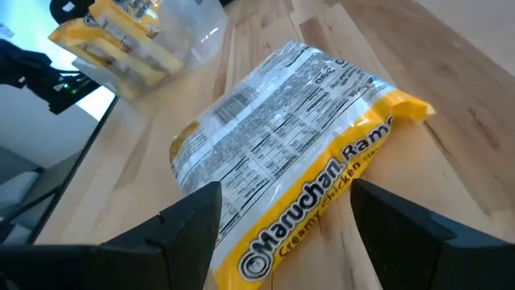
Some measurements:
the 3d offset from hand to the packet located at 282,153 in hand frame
0.0 cm left, 0.7 cm up, 2.2 cm forward
